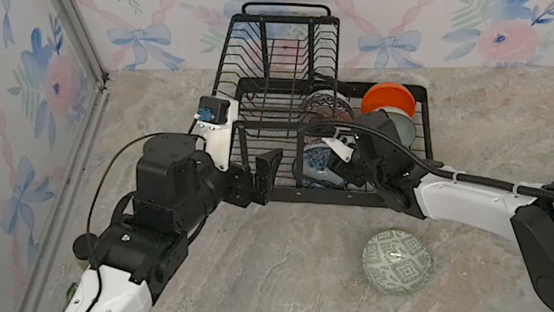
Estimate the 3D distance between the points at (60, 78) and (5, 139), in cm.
23.9
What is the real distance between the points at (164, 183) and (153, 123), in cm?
62.4
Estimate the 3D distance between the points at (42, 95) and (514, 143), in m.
0.975
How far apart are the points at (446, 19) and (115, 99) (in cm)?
76.6
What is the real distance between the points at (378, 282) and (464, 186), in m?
0.318
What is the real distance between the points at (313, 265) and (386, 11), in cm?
56.0
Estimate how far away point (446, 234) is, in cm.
97.8
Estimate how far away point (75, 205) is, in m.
1.021
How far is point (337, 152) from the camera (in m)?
0.877
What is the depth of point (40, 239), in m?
1.012
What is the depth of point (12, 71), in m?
0.930
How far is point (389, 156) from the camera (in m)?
0.765
